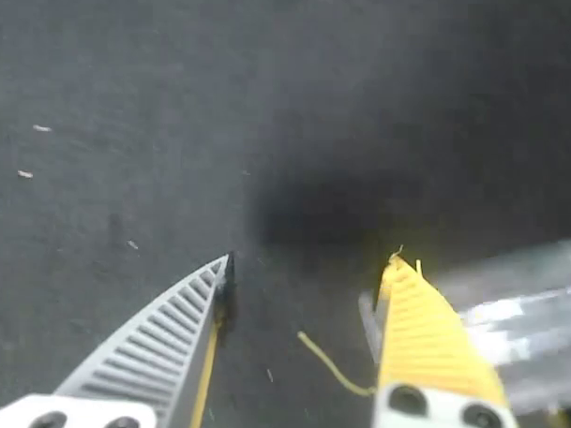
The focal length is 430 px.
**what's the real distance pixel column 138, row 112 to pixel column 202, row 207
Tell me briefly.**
About 3.6 centimetres apart.

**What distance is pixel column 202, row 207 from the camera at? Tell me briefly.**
About 14.1 centimetres.

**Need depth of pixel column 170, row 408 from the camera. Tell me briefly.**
About 8.1 centimetres.

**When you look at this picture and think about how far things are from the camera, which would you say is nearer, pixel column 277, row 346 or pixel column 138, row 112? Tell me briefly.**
Going with pixel column 138, row 112.

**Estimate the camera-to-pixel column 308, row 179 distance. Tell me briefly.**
That's 13.6 centimetres.

